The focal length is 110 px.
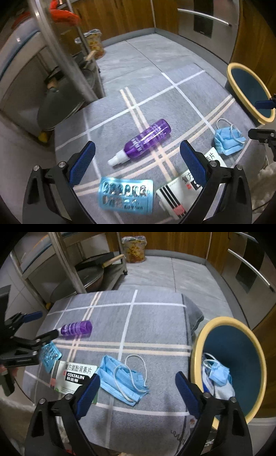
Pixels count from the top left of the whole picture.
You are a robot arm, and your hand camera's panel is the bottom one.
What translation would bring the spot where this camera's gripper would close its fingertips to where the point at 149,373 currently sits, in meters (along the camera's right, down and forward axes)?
(0.019, 0.013, 0.054)

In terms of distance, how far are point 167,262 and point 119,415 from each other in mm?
1240

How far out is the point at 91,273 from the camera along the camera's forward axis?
40.1cm

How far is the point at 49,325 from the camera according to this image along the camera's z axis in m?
0.272

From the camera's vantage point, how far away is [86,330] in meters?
0.221

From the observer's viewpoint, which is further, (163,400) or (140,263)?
(140,263)

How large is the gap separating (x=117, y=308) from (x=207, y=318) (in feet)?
1.664

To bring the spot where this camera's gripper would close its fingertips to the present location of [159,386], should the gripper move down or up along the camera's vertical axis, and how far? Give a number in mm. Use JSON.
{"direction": "down", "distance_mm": 33}

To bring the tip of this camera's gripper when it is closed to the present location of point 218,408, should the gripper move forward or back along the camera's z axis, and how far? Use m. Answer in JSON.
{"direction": "back", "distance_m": 0.080}

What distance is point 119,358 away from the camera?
0.202m

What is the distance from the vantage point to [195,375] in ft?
0.467

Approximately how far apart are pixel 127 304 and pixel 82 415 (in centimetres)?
25.8

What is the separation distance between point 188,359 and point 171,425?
127mm

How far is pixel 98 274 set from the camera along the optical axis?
0.392 m

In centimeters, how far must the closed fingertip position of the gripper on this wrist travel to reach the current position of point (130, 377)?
3.6

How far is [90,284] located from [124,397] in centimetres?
43.8

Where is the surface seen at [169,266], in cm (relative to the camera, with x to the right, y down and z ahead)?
(29.3, -75.9, 78.1)

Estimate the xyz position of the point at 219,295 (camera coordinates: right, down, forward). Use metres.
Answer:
(0.632, -0.391, 0.579)

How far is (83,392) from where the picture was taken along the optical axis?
7.0cm

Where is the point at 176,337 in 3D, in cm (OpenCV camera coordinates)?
(7.7, -1.6, 20.6)

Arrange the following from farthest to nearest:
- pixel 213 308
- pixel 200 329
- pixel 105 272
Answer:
1. pixel 105 272
2. pixel 213 308
3. pixel 200 329

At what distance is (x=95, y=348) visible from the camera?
21.8 centimetres

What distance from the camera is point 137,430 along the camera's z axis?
140mm

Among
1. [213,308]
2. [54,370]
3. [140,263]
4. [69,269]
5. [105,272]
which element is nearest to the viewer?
[54,370]

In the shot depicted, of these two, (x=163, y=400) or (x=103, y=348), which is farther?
(x=103, y=348)

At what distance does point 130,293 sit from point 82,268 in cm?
59.7

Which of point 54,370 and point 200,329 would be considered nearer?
point 54,370
